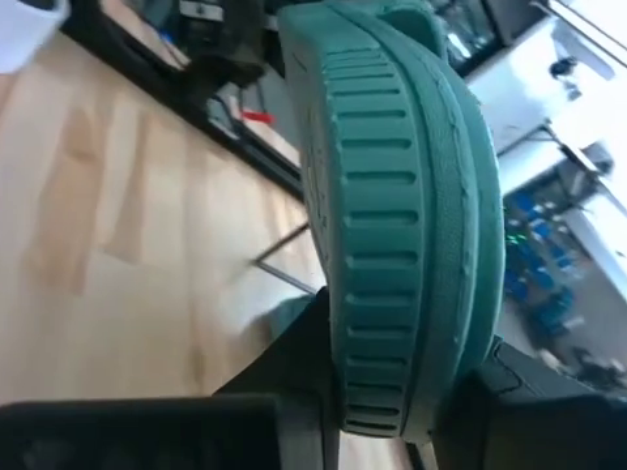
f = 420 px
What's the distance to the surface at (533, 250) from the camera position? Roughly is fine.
480 cm
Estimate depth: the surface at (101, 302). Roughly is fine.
34 cm
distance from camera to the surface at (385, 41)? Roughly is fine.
8 cm
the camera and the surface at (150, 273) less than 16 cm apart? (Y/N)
N
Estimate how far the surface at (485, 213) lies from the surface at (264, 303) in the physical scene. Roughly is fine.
46 cm
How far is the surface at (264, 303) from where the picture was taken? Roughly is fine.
51 cm
